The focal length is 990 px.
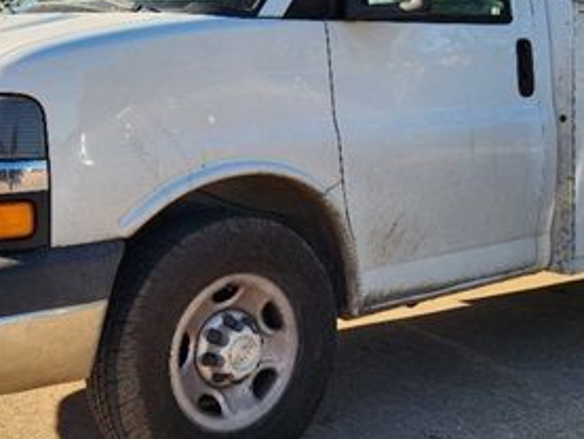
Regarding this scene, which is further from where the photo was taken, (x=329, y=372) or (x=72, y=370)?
(x=329, y=372)

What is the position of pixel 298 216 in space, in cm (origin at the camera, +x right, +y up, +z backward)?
(2, 1, -349)

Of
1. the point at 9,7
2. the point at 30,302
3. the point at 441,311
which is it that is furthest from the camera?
the point at 441,311

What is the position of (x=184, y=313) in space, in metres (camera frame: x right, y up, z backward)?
(-0.33, -0.28, -3.06)

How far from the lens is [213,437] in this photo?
3.22 meters

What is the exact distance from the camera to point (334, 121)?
3.37 metres

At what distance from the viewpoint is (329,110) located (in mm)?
3365

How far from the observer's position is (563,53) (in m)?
4.17

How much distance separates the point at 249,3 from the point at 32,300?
3.94 feet

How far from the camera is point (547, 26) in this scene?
4.12m

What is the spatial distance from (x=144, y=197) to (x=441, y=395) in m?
1.89

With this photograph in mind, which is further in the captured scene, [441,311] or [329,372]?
[441,311]

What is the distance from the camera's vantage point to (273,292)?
327cm

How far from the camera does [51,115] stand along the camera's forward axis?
2744 mm

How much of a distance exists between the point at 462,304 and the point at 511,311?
0.94ft

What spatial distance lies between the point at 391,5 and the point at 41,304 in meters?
1.64

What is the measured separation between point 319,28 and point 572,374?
2202mm

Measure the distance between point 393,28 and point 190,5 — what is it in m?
0.76

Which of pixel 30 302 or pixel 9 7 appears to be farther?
pixel 9 7

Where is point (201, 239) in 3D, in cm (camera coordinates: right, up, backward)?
(-28, -6, -305)

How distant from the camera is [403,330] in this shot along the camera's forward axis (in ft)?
17.2

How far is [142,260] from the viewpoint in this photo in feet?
9.83

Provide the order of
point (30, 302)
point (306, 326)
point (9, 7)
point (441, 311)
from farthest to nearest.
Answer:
point (441, 311) > point (9, 7) > point (306, 326) > point (30, 302)
